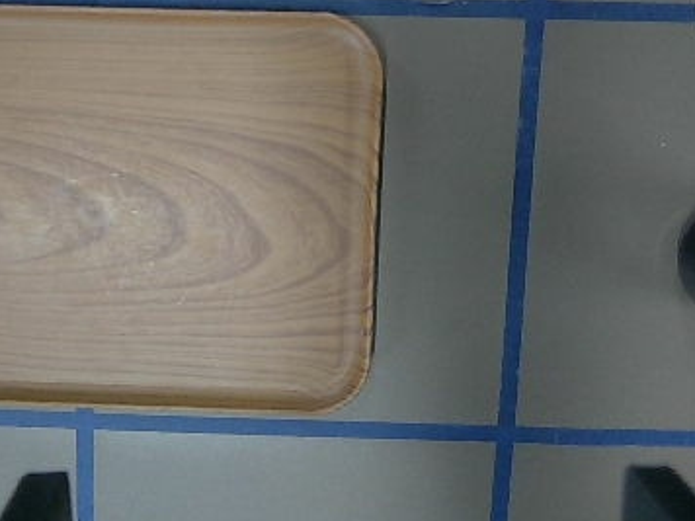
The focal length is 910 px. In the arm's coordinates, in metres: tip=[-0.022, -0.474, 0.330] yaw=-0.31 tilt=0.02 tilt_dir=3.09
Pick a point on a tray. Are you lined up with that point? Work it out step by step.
Tray: at (81, 203)
Where the gripper would land: (311, 198)
Offset right in the image ~ -0.128 m
Offset up in the image ~ 0.000 m
Image right, in the arm's axes = (cos(yaw), sin(yaw)) = (cos(-0.31), sin(-0.31)) = (0.952, -0.305)
Image up, in the arm's axes = (-sin(yaw), cos(yaw)) = (0.305, 0.952)
Move = offset right * image right + offset up * image up = -0.128 * (0.952, -0.305) + 0.000 * (0.305, 0.952) = (-0.122, 0.039) m
Goal = tip + move = (-0.022, -0.474) + (-0.122, 0.039) = (-0.144, -0.435) m
Distance to move = sqrt((-0.122)**2 + 0.039**2) = 0.128 m
Lined up (within 0.02 m)? 0.128 >= 0.02, so no
